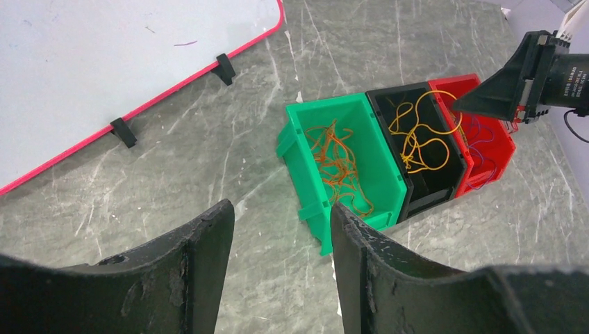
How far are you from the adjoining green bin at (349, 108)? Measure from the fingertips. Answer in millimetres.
281 millimetres
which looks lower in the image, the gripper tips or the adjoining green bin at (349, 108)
the gripper tips
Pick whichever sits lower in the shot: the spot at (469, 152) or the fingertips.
the fingertips
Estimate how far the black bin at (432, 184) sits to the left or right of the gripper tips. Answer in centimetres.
22.3 centimetres to the right
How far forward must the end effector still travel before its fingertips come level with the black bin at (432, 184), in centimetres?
20.0 centimetres
